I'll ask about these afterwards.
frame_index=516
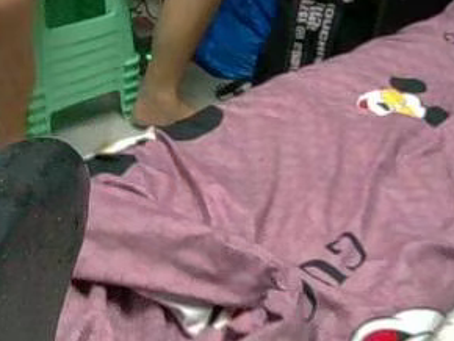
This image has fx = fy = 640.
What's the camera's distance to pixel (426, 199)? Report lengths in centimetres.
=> 66.8
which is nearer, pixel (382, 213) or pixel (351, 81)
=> pixel (382, 213)
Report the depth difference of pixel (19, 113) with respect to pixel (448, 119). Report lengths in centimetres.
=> 36.2
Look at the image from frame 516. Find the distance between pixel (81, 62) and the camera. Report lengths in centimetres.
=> 133.1
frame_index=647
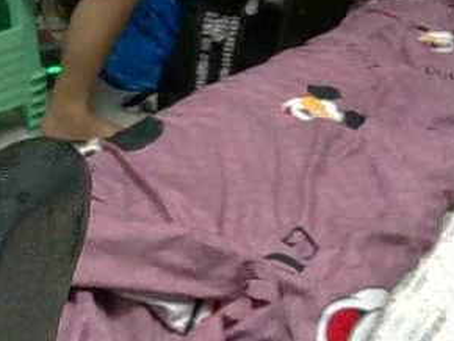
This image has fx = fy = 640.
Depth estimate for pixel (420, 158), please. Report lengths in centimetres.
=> 83.2
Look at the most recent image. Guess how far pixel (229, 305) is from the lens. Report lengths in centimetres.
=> 52.9
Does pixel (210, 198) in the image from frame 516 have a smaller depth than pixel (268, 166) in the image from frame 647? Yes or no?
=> Yes
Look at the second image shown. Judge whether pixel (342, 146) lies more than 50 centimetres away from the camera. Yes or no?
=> Yes
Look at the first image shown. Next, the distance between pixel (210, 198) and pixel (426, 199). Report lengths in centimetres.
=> 23.1
